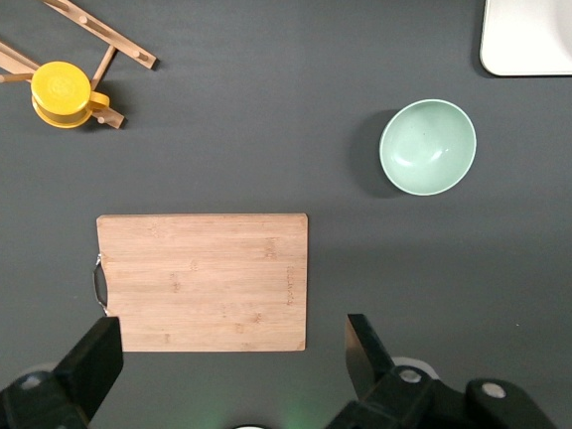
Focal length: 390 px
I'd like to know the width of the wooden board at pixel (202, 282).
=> 326 mm
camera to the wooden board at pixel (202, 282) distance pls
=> 624 mm
